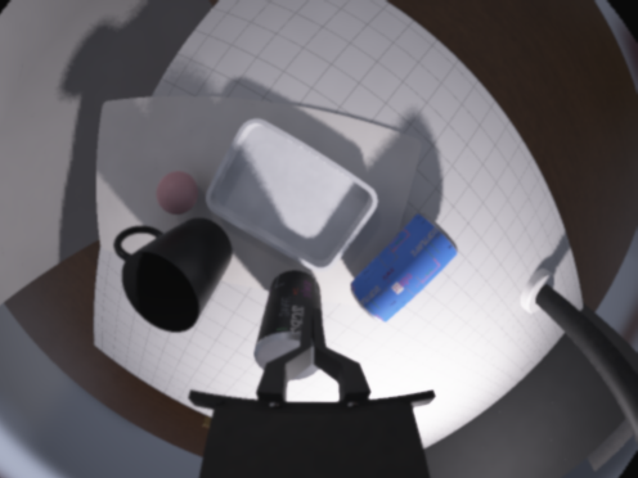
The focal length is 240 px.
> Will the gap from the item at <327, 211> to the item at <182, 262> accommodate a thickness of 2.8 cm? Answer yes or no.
No
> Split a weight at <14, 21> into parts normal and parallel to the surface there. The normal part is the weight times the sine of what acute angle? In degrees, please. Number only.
0
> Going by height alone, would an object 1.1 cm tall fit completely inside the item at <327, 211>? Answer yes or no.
Yes
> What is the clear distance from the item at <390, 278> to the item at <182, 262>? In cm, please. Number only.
14.4
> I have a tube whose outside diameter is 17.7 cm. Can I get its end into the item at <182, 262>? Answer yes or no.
No
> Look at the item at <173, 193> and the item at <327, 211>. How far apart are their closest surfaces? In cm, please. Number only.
1.3
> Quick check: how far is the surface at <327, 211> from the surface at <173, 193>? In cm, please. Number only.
16.8
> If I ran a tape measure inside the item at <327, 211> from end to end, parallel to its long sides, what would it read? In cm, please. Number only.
15.3
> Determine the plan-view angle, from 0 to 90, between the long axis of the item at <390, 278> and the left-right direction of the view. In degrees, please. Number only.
49
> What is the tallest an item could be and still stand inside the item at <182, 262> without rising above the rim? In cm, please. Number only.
10.4
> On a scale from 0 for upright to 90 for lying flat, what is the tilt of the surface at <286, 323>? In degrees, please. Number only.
0
